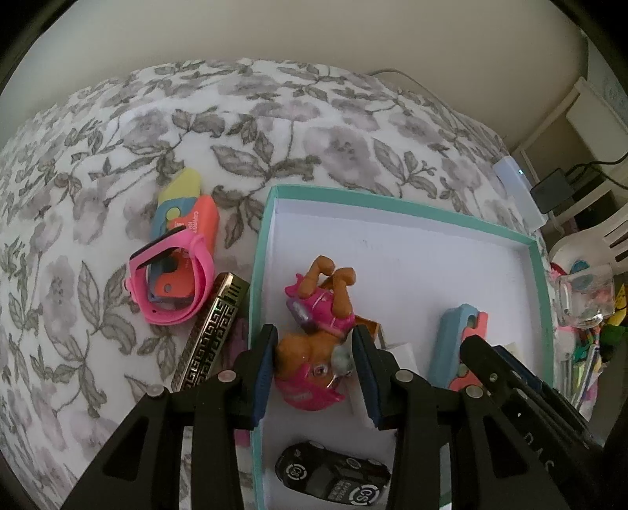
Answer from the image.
The camera sees the spot at pixel x=465, y=345 at a depth of one hundred twenty-six millimetres.
Of the spot at pixel x=375, y=148 and the spot at pixel x=212, y=339, the one with the larger depth is the spot at pixel x=375, y=148.
Between the spot at pixel x=182, y=131 and the spot at pixel x=334, y=330, the more distant from the lens is the spot at pixel x=182, y=131.
From the lens, the spot at pixel x=475, y=317 is about one hundred fifty-four millimetres away.
In this image, the depth of the spot at pixel x=313, y=236 is roughly one hundred seventy millimetres.
